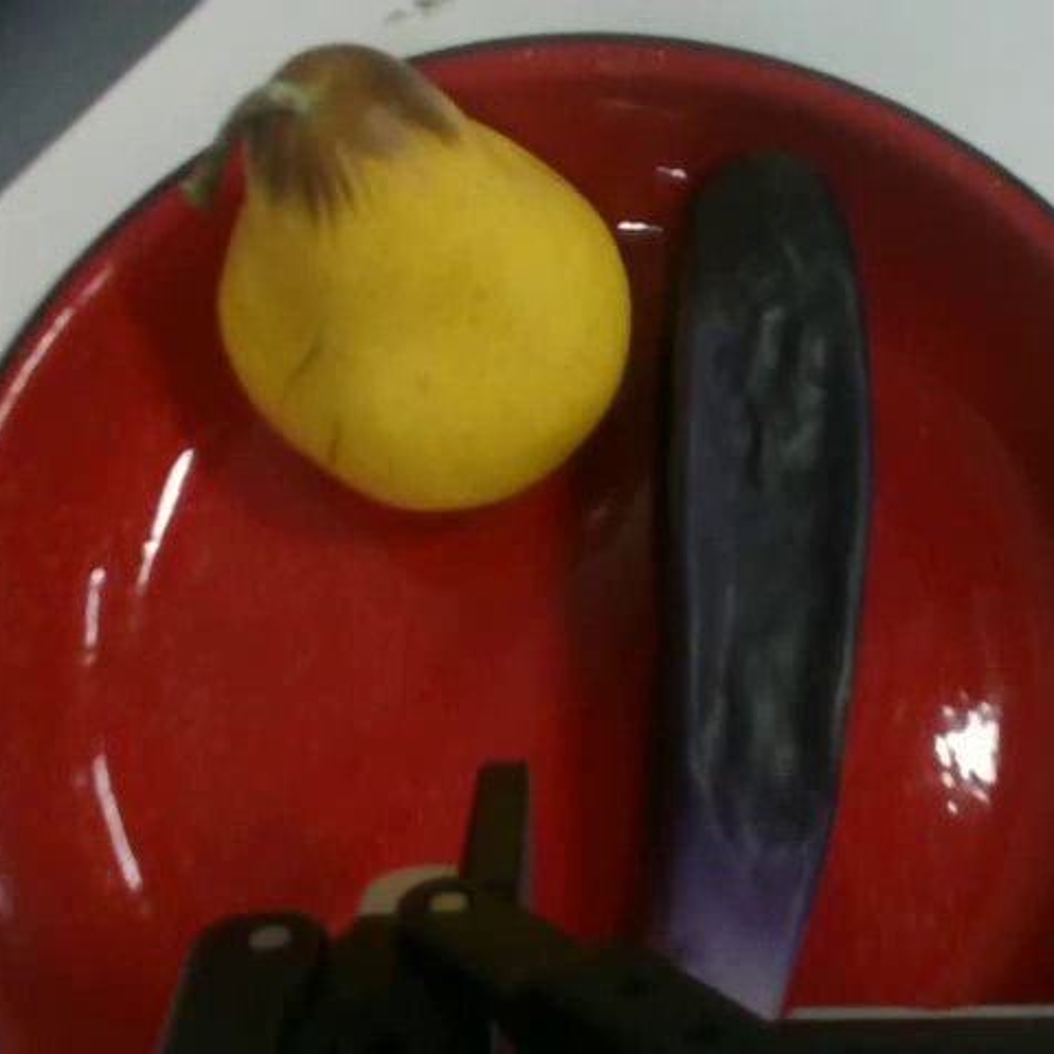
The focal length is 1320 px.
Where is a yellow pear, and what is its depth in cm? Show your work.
Position in the image: (427, 308)
Edge pixels: (210, 148), (589, 433)
Size in the image = sqrt((589 - 210)^2 + (433 - 148)^2) = 474 px
True size ≈ 8.6 cm
Distance = focal length * true size / size in the image = 1320 * 8.6 / 474 = 23.9 cm
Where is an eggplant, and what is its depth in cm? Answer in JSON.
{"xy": [767, 506], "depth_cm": 23.2}
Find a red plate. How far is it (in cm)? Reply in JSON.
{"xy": [262, 659], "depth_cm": 26.3}
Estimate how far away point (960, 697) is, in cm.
26.1
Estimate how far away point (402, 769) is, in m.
0.258
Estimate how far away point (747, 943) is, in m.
0.216
